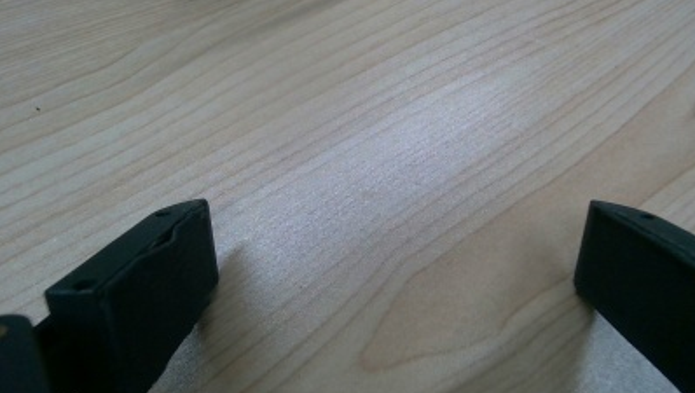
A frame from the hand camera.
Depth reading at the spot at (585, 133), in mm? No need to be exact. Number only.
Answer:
116
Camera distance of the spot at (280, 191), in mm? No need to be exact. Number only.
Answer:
109
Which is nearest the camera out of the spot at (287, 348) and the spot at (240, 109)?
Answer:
spot at (287, 348)
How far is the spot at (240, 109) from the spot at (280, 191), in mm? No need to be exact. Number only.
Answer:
33
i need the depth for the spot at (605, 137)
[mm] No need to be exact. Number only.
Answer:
116
